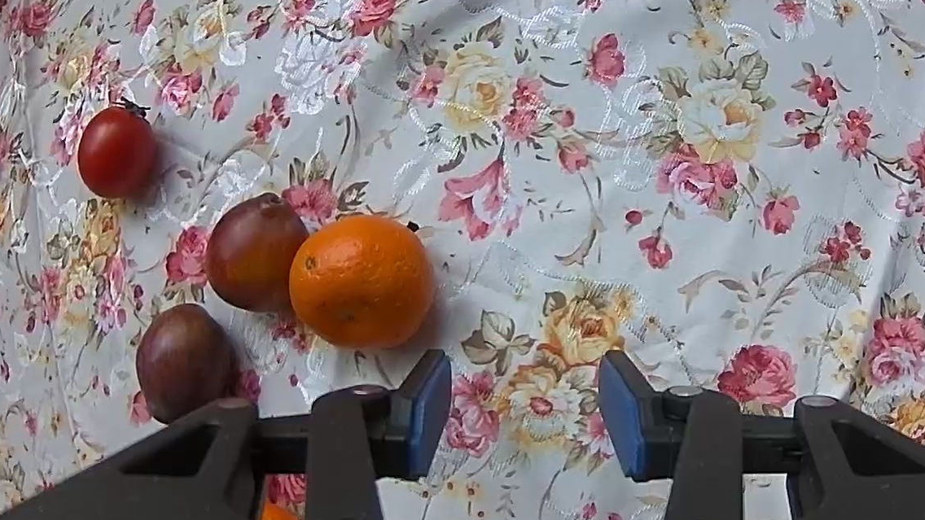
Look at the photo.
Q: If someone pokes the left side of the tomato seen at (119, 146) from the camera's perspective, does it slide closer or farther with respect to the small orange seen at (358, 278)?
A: Closer.
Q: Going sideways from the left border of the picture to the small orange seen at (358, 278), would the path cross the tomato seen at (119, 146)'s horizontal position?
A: Yes.
